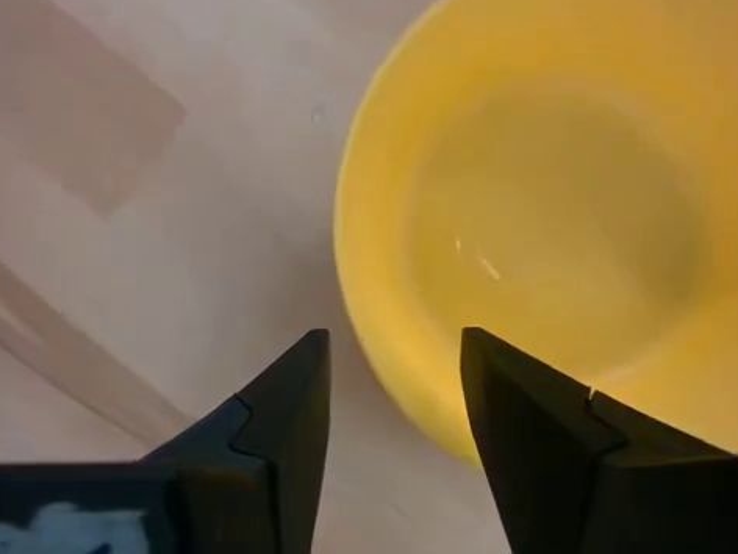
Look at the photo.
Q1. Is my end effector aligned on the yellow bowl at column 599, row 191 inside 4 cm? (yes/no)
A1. no

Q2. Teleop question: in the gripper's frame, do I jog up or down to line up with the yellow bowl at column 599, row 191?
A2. up

